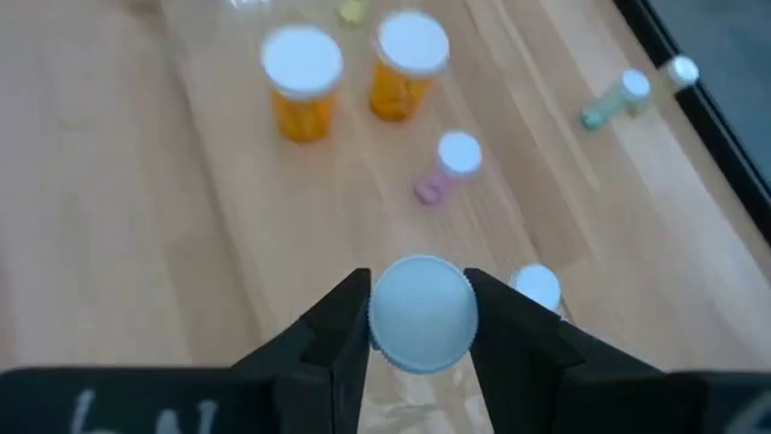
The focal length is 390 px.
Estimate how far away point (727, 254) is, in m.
0.367
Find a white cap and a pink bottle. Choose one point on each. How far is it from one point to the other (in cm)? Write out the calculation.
White cap: pixel (424, 317), depth ~ 8.8 cm
Pink bottle: pixel (459, 152), depth ~ 22.4 cm
Gap across the image ~ 6.8 cm
Depth gap = 22.4 - 8.8 = 13.6 cm
Straight-line distance = sqrt(gap across the image**2 + depth gap**2) = sqrt(6.8**2 + 13.6**2) = 15.2 cm
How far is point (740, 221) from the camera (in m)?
0.381
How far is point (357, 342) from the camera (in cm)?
7.6
